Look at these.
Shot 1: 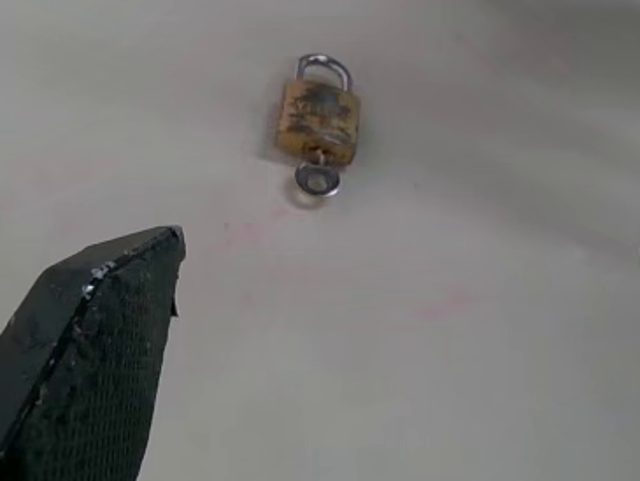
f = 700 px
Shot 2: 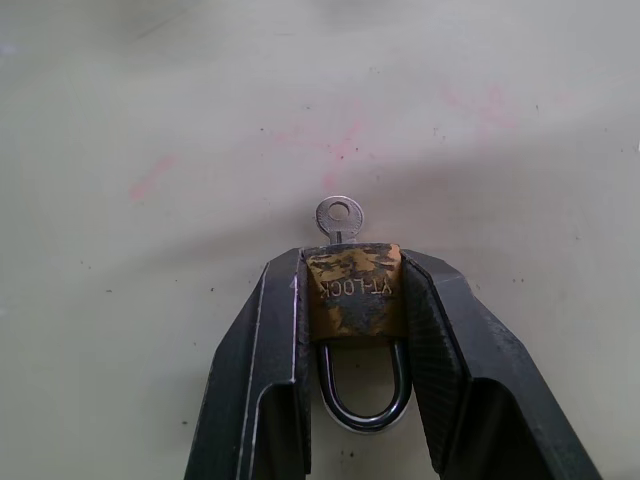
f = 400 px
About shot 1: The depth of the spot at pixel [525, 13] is twenty-six centimetres.
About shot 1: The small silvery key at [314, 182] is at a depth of eighteen centimetres.
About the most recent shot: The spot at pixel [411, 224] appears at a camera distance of eleven centimetres.
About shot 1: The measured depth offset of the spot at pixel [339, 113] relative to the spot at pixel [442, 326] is three centimetres.
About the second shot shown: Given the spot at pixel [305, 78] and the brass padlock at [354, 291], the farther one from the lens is the spot at pixel [305, 78].
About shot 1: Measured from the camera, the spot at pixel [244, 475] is twelve centimetres away.
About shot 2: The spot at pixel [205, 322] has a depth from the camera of ten centimetres.
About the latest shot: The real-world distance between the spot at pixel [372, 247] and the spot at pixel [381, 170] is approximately three centimetres.
